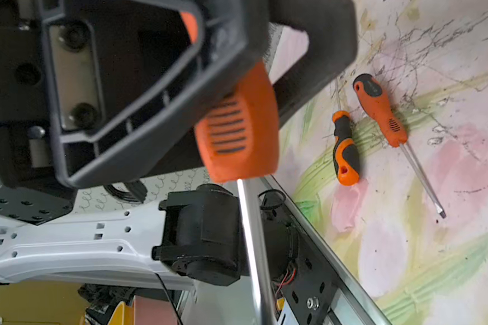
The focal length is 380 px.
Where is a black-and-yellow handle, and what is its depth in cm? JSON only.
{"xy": [345, 152], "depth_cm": 37.3}
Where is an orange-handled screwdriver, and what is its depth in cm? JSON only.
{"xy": [375, 103], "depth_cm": 34.9}
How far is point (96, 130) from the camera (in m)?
0.108
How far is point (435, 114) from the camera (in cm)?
31.0
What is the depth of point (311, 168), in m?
0.464
